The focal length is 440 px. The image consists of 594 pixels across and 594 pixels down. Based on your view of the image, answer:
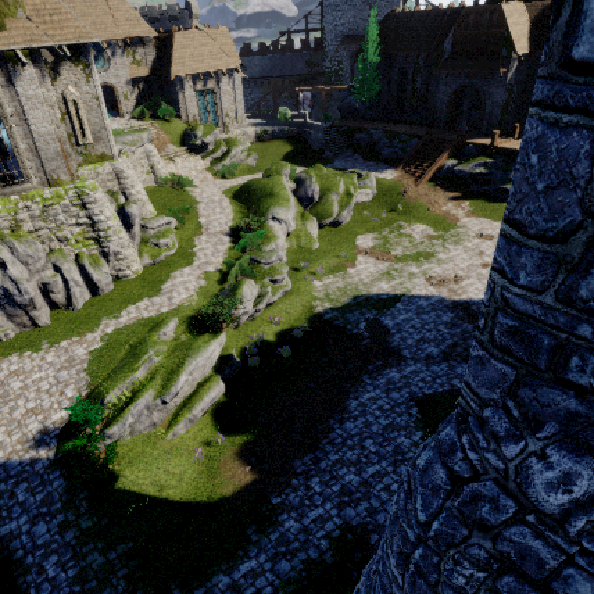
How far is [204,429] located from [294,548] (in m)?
6.01

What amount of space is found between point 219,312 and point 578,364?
17.8 metres

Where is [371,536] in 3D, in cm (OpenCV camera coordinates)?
(231, 762, 1351)

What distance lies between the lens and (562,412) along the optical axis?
3.67 meters

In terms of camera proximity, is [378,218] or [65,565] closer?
[65,565]

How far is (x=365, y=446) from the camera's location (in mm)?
16654

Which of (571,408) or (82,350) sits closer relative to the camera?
(571,408)

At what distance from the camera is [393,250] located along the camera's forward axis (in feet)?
102

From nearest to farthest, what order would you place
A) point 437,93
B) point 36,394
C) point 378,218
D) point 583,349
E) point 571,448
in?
1. point 583,349
2. point 571,448
3. point 36,394
4. point 378,218
5. point 437,93

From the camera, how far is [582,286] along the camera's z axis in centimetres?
327

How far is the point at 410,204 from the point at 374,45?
20.0 metres

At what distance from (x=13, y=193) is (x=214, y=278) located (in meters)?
10.3

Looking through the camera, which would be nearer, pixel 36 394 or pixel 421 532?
pixel 421 532

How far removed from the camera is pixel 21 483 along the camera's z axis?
14.0m

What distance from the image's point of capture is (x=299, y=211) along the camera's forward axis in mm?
33864

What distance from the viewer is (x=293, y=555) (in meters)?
13.0

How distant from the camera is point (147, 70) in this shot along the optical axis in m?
42.6

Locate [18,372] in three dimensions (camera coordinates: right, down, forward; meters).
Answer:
(-11.88, 3.25, 17.90)

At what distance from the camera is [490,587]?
13.7 ft

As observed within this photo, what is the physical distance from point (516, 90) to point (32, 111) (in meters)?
36.7

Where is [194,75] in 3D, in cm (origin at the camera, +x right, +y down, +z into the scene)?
(-965, -2015, 4286)

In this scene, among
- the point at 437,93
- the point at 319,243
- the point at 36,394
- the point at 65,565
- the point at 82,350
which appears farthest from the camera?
the point at 437,93

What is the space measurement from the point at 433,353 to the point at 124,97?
36883mm
